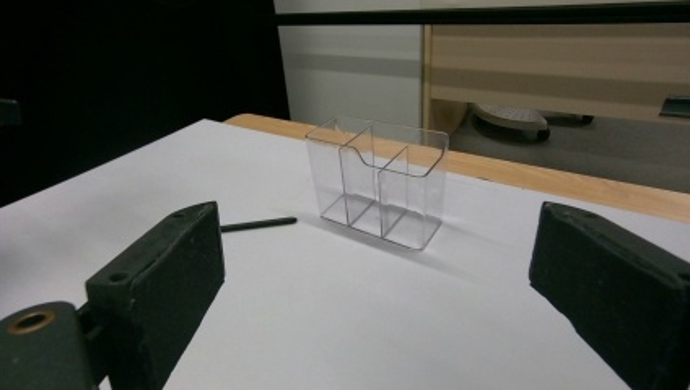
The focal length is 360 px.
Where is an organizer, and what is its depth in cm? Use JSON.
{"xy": [355, 181], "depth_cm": 34.1}
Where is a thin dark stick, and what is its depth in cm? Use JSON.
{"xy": [280, 221], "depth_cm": 39.9}
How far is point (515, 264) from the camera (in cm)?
31.9
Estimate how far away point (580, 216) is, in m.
0.08
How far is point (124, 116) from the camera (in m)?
1.17
